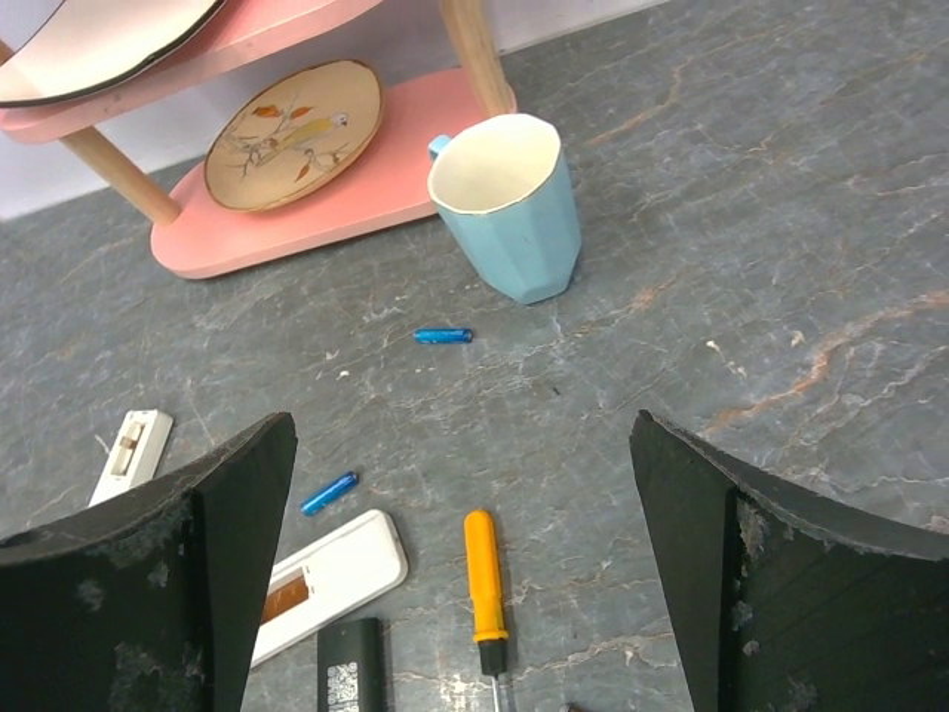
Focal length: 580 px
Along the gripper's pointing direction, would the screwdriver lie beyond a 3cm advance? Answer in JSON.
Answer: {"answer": true}
